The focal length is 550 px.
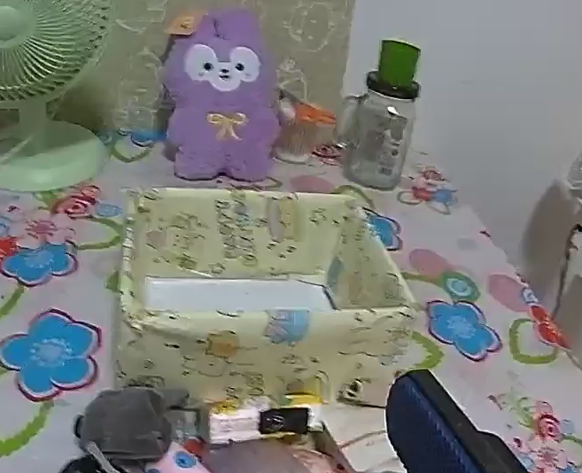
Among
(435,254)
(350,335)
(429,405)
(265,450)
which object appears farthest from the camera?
(435,254)

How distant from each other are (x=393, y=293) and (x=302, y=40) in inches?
18.38

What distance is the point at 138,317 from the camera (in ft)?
1.011

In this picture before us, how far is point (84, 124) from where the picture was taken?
2.396 ft

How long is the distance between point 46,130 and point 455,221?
20.88 inches

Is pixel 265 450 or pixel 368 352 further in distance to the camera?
pixel 368 352

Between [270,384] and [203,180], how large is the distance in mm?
353

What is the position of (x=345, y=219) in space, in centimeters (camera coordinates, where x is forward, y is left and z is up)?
(48.0, -4.9, 1.5)

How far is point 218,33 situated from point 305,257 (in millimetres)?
338

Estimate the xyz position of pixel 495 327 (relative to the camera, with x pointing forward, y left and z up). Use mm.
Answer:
(521, -210, -91)

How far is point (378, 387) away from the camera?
1.302ft

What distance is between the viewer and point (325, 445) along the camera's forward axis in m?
0.346

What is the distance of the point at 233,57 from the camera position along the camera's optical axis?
0.650m

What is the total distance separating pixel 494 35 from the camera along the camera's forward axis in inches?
30.75

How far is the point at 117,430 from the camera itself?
0.286 metres

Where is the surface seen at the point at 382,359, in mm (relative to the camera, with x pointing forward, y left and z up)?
(381, -67, -86)

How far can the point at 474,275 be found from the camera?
0.589 meters

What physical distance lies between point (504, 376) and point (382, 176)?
328 millimetres

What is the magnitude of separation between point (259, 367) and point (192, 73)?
411 millimetres

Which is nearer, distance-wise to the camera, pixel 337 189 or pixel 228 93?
pixel 228 93

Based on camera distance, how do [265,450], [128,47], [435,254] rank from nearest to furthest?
[265,450] < [435,254] < [128,47]

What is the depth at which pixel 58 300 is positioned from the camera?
44.1 cm

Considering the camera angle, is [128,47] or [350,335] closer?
[350,335]
